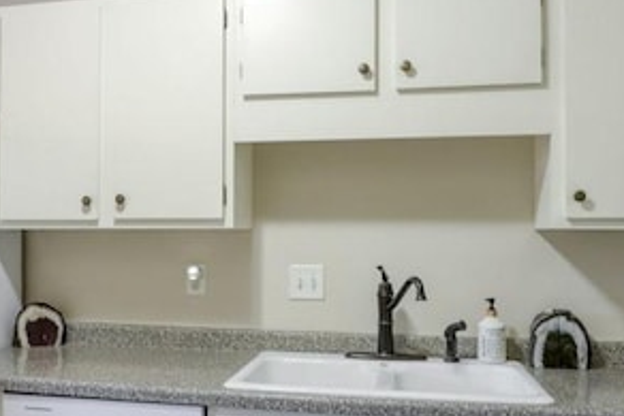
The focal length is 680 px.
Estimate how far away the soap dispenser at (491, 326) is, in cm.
207.6
